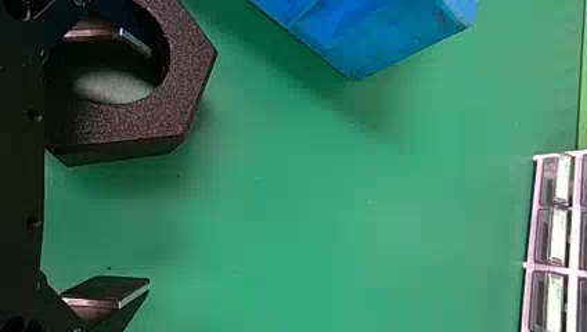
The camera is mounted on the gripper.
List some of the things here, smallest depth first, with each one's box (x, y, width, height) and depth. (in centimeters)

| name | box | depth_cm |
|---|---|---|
| black hexagonal nut | [46, 0, 171, 166] | 11.8 |
| blue plastic box | [251, 0, 228, 79] | 20.8 |
| white compartment organizer | [521, 151, 66, 181] | 36.1 |

